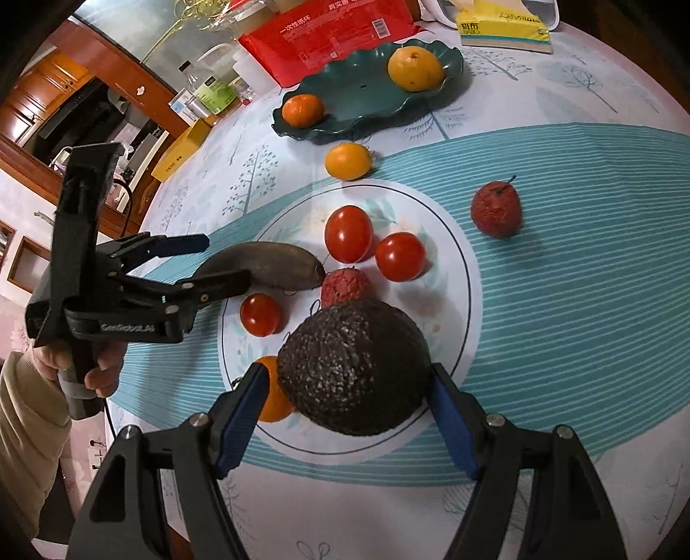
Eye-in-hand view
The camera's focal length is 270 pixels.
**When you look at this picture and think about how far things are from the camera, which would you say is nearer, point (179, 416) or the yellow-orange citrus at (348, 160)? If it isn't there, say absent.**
Going with the yellow-orange citrus at (348, 160).

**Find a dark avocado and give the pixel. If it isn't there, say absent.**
(356, 366)

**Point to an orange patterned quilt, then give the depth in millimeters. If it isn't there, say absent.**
absent

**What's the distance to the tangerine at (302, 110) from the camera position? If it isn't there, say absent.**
Around 227 millimeters.

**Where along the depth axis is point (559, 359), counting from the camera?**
About 97 millimeters from the camera.

